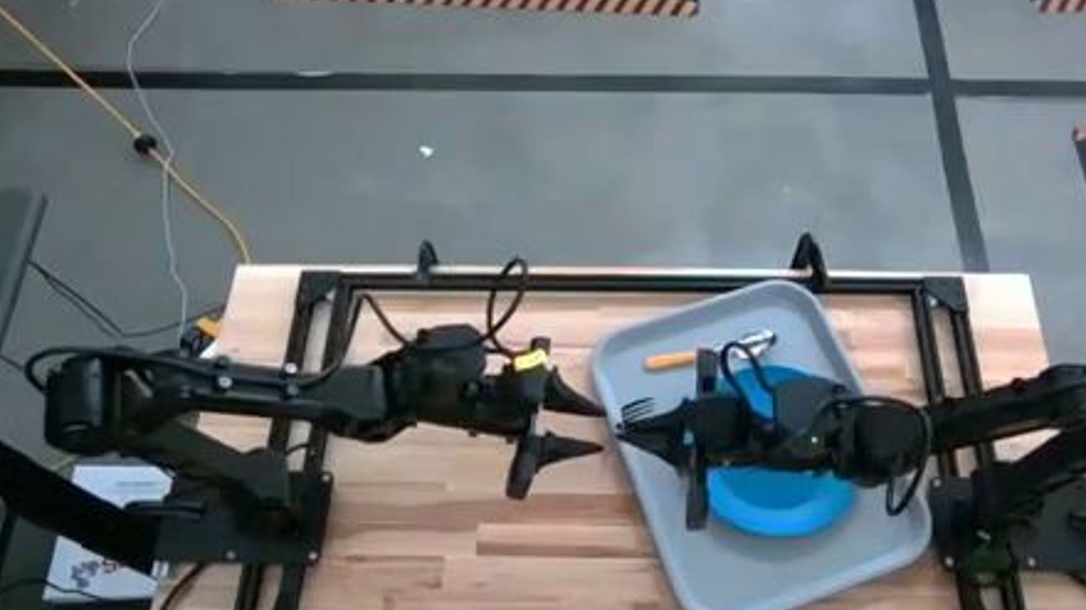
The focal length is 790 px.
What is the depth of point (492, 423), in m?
0.840
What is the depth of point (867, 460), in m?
0.762
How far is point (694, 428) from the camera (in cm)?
80.7
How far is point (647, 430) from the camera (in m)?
0.811
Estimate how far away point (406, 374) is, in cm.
80.4
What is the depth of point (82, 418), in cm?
66.6
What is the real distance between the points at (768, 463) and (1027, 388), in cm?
24.1
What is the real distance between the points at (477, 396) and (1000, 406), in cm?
50.9
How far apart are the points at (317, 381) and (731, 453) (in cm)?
40.9
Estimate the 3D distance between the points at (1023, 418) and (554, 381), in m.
0.462
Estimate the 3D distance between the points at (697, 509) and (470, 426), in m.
0.261
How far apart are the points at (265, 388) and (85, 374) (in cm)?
14.5
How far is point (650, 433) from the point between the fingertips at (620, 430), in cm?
3.1
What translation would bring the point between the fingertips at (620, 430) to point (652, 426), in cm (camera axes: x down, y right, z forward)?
-0.5, 3.3, -1.2
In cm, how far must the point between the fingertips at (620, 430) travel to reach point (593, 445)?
6.3
